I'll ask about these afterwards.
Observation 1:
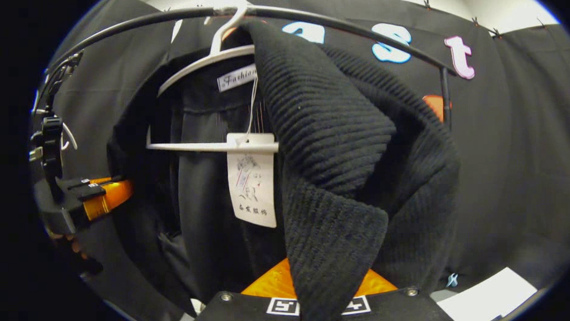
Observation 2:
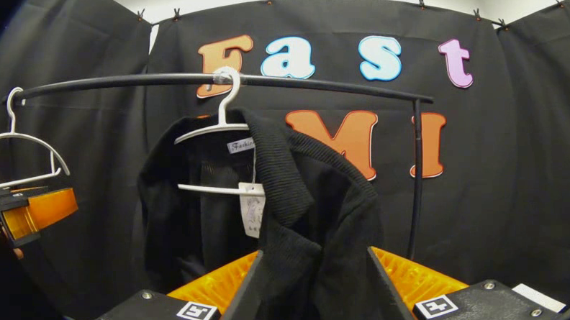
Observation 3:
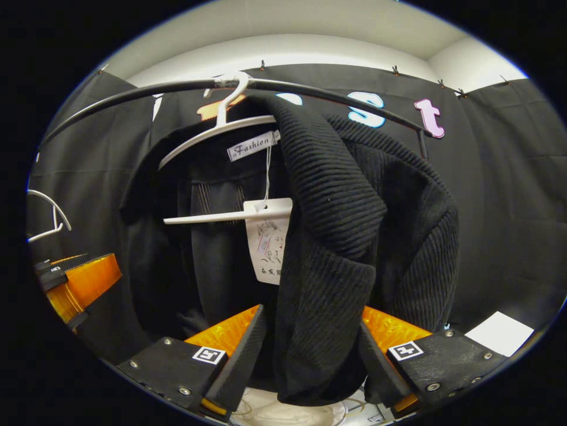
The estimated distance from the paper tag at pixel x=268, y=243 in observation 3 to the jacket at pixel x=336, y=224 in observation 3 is 9cm.
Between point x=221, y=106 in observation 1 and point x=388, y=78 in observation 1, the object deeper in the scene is point x=221, y=106 in observation 1.
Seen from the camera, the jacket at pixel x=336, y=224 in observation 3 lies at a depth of 9cm.
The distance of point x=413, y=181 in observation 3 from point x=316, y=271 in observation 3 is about 10cm.
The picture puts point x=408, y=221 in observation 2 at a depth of 85cm.
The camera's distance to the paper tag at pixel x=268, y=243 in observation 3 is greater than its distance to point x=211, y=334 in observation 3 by 9cm.
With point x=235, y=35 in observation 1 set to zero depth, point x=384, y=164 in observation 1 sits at -3cm.
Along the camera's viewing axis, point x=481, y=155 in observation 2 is 76cm out.
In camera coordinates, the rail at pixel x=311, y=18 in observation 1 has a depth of 18cm.
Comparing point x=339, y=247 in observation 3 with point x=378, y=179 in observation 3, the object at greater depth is point x=378, y=179 in observation 3.
